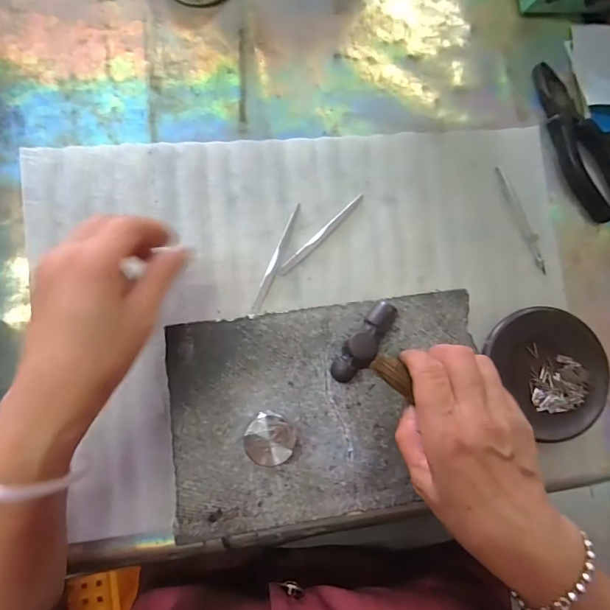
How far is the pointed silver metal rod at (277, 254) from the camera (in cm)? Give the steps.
Endpoints: (300, 207), (251, 318)
Actual size ≈ 10.5 cm
Size in pixels = sqrt((300 - 251)^2 + (318 - 207)^2) = 121 px
Focal length ≈ 410 px
Depth = focal length * actual size / size in pixels = 410 * 10.5 / 121 = 35.6 cm
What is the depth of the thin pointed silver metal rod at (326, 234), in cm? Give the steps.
Endpoints: (279, 275), (363, 197)
Actual size ≈ 10.1 cm
Size in pixels = sqrt((363 - 279)^2 + (275 - 197)^2) = 115 px
Depth = focal length * actual size / size in pixels = 410 * 10.1 / 115 = 36.0 cm
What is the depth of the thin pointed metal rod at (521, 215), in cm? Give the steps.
Endpoints: (495, 167), (546, 273)
Actual size ≈ 11.0 cm
Size in pixels = sqrt((546 - 495)^2 + (273 - 167)^2) = 118 px
Depth = focal length * actual size / size in pixels = 410 * 11.0 / 118 = 38.2 cm
